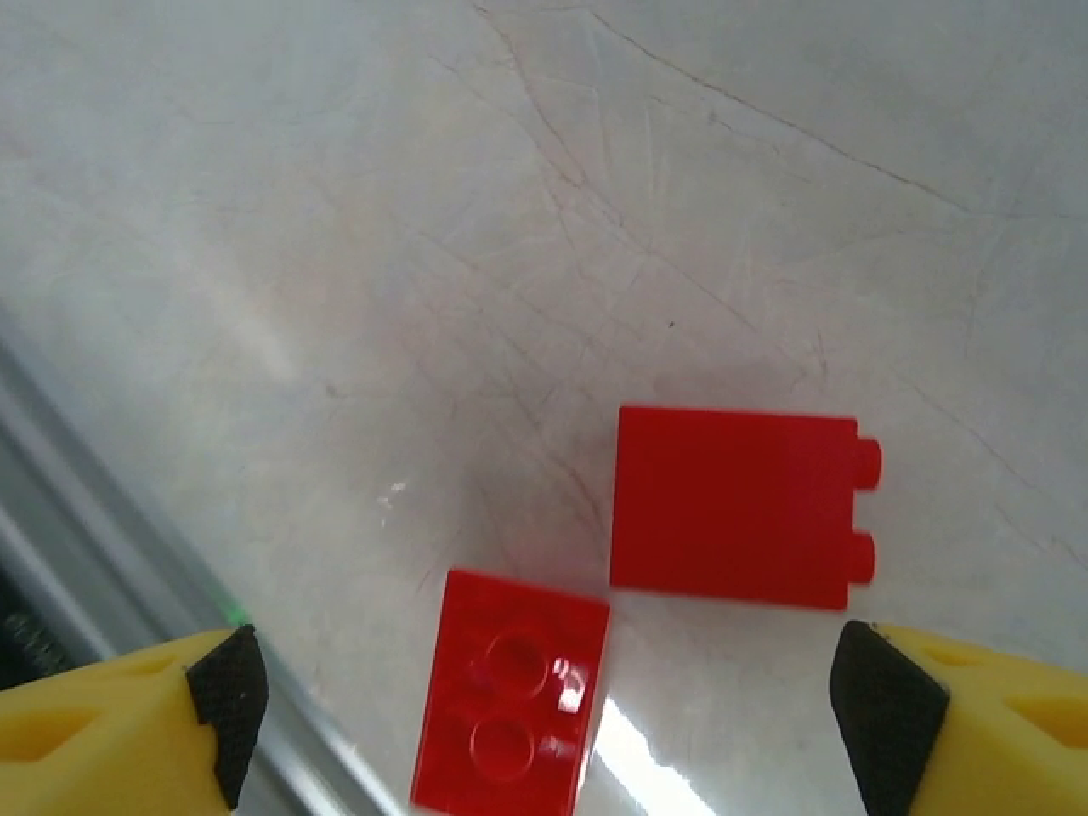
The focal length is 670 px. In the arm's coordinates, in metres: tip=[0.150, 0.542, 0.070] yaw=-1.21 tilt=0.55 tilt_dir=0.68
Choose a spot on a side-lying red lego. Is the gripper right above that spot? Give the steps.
Side-lying red lego: pixel (735, 505)
Going straight down, the gripper lands at: (579, 609)
Offset right in the image ≈ 0.028 m
Offset up in the image ≈ 0.020 m
Image right, in the arm's axes = (cos(yaw), sin(yaw)) = (cos(-1.21), sin(-1.21)) = (0.353, -0.936)
Image up, in the arm's axes = (-sin(yaw), cos(yaw)) = (0.936, 0.353)
Move = offset right * image right + offset up * image up = 0.028 * (0.353, -0.936) + 0.020 * (0.936, 0.353) = (0.029, -0.019) m
New position = tip + move = (0.150, 0.542) + (0.029, -0.019) = (0.179, 0.523) m
Distance to move = sqrt(0.029^2 + (-0.019)^2) = 0.035 m
Lined up (within 0.02 m)? 0.035 >= 0.02, so no
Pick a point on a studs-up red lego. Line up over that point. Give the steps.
Studs-up red lego: pixel (510, 706)
Going straight down, the gripper lands at: (579, 609)
Offset right in the image ≈ -0.013 m
Offset up in the image ≈ -0.018 m
Image right, in the arm's axes = (cos(yaw), sin(yaw)) = (cos(-1.21), sin(-1.21)) = (0.353, -0.936)
Image up, in the arm's axes = (-sin(yaw), cos(yaw)) = (0.936, 0.353)
Move = offset right * image right + offset up * image up = -0.013 * (0.353, -0.936) + (-0.018) * (0.936, 0.353) = (-0.021, 0.006) m
New position = tip + move = (0.150, 0.542) + (-0.021, 0.006) = (0.129, 0.548) m
Distance to move = sqrt((-0.021)^2 + 0.006^2) = 0.022 m
Lined up already (within 0.02 m)? 0.022 >= 0.02, so no
